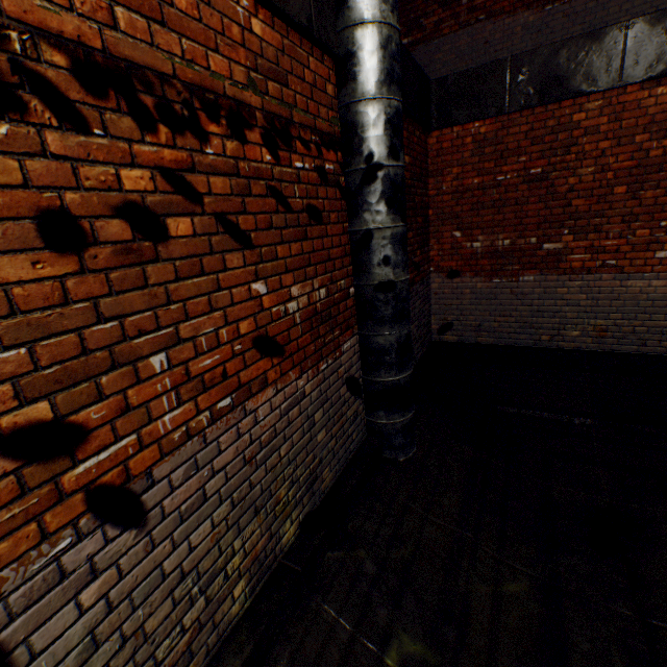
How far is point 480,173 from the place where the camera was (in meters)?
5.23

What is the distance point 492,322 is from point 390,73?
435 centimetres

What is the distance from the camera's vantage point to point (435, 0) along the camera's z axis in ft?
21.6

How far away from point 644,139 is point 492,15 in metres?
4.14

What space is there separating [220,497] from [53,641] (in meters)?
0.81

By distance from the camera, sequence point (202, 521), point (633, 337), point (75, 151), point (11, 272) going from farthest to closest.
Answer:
point (633, 337) > point (202, 521) > point (75, 151) > point (11, 272)

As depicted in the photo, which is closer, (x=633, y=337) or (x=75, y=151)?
(x=75, y=151)

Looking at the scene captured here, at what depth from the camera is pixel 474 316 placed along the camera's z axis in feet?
19.5

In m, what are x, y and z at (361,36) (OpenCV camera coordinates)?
(0.21, -2.29, 2.57)

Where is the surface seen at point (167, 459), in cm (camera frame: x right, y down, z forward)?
(-80, 61, 161)

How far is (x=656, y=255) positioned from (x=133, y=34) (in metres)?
6.13

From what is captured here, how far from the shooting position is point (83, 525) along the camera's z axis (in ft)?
4.29

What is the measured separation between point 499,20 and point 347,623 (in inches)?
366

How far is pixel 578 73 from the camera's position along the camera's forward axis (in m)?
4.32

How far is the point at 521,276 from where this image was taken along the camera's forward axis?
17.7 ft

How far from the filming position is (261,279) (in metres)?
2.12

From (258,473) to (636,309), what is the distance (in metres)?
5.70

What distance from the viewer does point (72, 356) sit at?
4.08 feet

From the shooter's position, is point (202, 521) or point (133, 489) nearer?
point (133, 489)

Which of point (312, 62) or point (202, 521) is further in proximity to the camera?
point (312, 62)

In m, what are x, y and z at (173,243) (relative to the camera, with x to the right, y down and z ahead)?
(-0.76, -0.43, 1.58)

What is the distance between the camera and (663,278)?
460 centimetres

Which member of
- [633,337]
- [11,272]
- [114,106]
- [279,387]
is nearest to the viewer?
[11,272]
